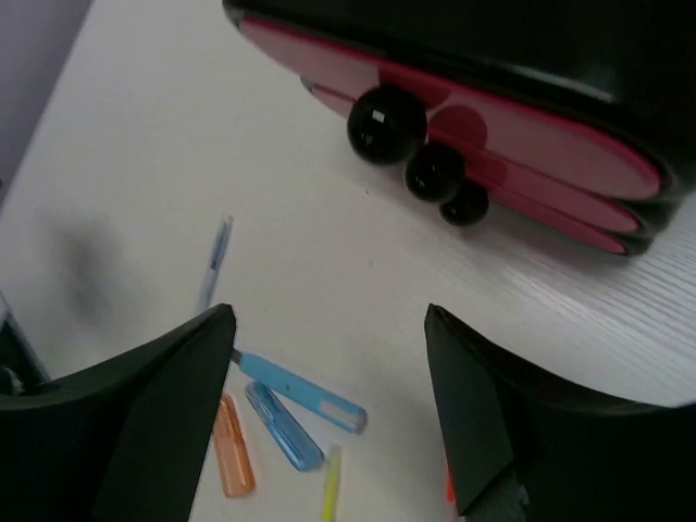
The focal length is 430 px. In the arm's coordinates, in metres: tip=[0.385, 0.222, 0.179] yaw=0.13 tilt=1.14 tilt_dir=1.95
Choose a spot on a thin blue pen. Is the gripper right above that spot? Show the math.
Thin blue pen: pixel (225, 228)
Going straight down, the gripper lands at: (453, 332)
Offset right in the picture ≈ -0.215 m
Offset up in the picture ≈ 0.101 m
Picture right, in the arm's axes = (cos(yaw), sin(yaw)) = (cos(0.13), sin(0.13)) = (0.992, 0.130)
Picture up, in the arm's axes = (-sin(yaw), cos(yaw)) = (-0.130, 0.992)
Move = offset right × picture right + offset up × picture up = -0.215 × (0.992, 0.130) + 0.101 × (-0.130, 0.992) = (-0.226, 0.072) m
New position = tip + move = (0.385, 0.222) + (-0.226, 0.072) = (0.159, 0.294) m
Length of the move = √((-0.226)² + 0.072²) = 0.237 m
Lined up (within 0.02 m)? 0.237 ≥ 0.02, so no
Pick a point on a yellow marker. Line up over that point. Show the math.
Yellow marker: pixel (332, 484)
Going straight down, the gripper lands at: (453, 332)
Offset right in the picture ≈ -0.097 m
Offset up in the picture ≈ -0.111 m
Picture right, in the arm's axes = (cos(yaw), sin(yaw)) = (cos(0.13), sin(0.13)) = (0.992, 0.130)
Picture up, in the arm's axes = (-sin(yaw), cos(yaw)) = (-0.130, 0.992)
Move = offset right × picture right + offset up × picture up = -0.097 × (0.992, 0.130) + (-0.111) × (-0.130, 0.992) = (-0.082, -0.123) m
New position = tip + move = (0.385, 0.222) + (-0.082, -0.123) = (0.303, 0.099) m
Length of the move = √((-0.082)² + (-0.123)²) = 0.148 m
Already lined up (within 0.02 m)? 0.148 ≥ 0.02, so no
